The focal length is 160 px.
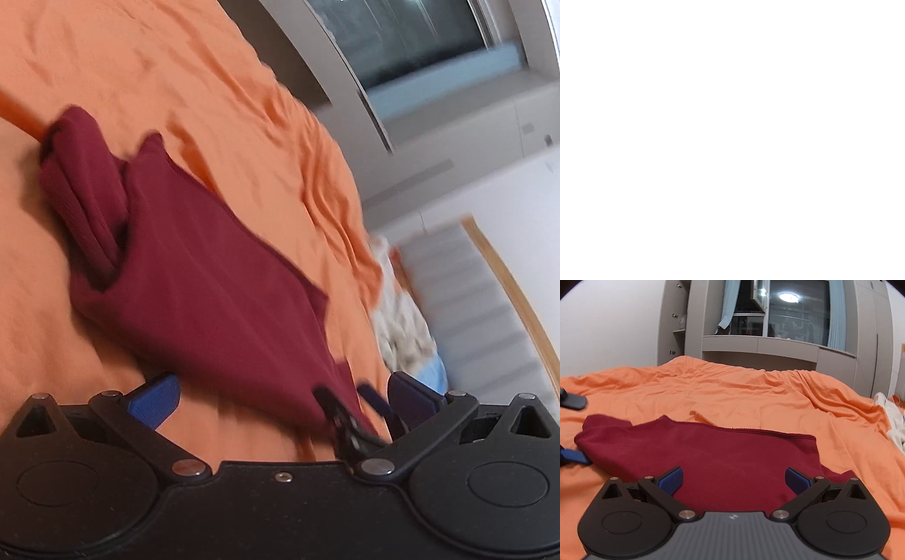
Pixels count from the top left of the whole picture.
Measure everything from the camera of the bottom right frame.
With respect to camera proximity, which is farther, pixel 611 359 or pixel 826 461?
pixel 611 359

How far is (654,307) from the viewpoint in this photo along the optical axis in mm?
1395

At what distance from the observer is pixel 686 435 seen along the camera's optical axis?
33.2 cm

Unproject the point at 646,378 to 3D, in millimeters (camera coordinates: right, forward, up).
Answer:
(-559, 872, 324)

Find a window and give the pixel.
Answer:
(786, 323)

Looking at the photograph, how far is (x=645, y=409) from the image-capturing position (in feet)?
1.60

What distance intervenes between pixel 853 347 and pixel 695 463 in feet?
6.75

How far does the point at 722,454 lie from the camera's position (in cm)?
27.3

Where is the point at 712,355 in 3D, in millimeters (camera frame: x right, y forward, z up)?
(-289, 1900, 965)

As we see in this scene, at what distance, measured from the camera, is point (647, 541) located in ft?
0.12

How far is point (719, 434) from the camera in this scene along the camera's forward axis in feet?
1.14

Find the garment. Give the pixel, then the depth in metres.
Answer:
[724, 452], 0.280 metres

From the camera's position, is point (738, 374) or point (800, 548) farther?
point (738, 374)

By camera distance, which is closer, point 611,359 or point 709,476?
point 709,476

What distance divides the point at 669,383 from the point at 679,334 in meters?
1.62

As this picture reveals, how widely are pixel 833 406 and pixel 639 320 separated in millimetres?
2092

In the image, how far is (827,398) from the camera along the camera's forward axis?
2.216 feet

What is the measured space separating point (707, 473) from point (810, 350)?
1723 millimetres

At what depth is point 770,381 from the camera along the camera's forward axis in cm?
82.2
